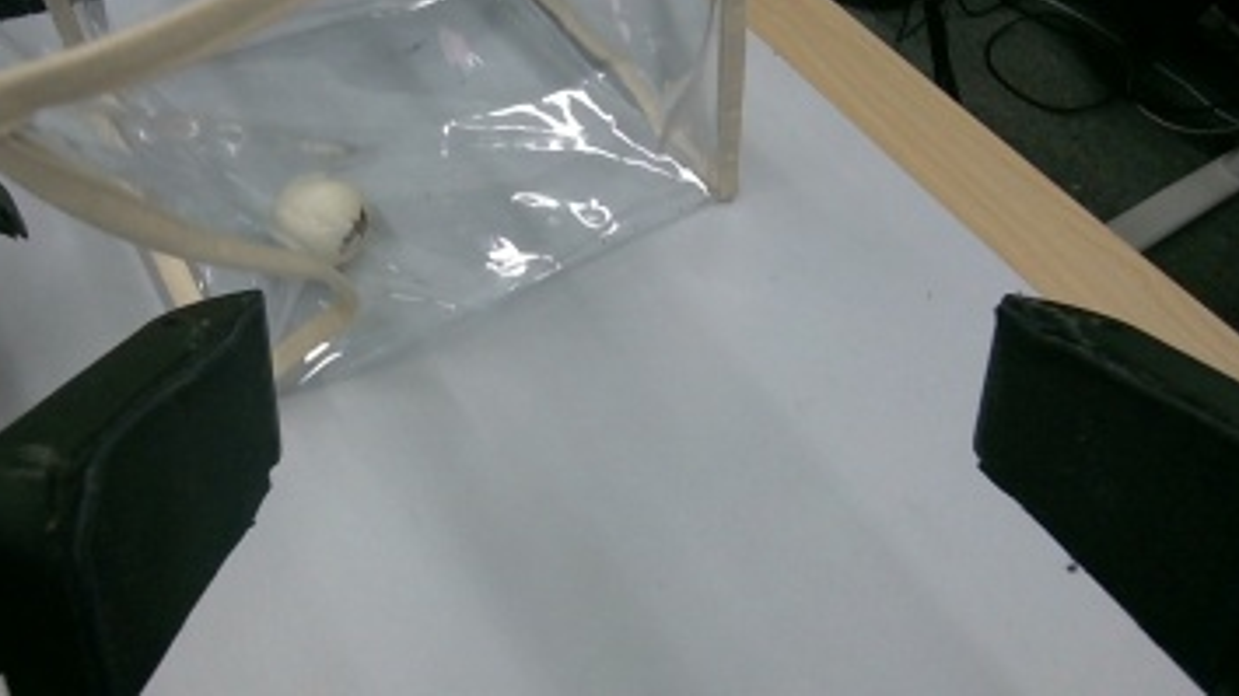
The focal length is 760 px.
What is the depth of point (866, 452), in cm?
30.3
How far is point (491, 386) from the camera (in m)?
0.30
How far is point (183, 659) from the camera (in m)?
0.24
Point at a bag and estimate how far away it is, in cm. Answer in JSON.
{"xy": [390, 113], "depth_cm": 38.4}
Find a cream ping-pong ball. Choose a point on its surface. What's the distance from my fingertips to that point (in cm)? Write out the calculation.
Where the fingertips would meet: at (622, 319), depth ≈ 11.2 cm
Cream ping-pong ball: at (320, 215), depth ≈ 34.4 cm
Forward = object depth - fingertip depth = 34.4 - 11.2 = 23.2 cm
Right of the fingertips ≈ -11.8 cm
Down from the fingertips ≈ -3.4 cm
Straight-line distance = √(forward² + right² + down²) = √(23.2² + (-11.8)² + (-3.4)²) = 26.2 cm
